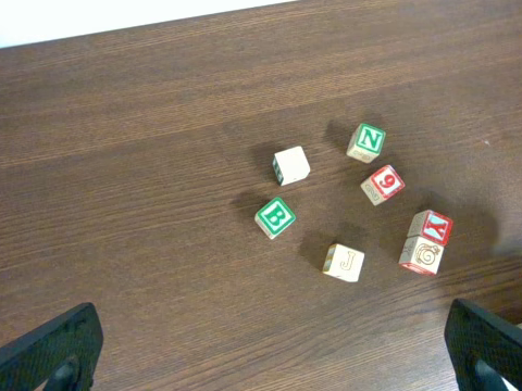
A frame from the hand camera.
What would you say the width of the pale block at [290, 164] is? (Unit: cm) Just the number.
3.5
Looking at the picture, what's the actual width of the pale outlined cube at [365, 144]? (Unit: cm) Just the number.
3.5
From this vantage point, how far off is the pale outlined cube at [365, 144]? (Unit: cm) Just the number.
39.3
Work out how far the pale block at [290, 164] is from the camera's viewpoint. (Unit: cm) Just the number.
37.7
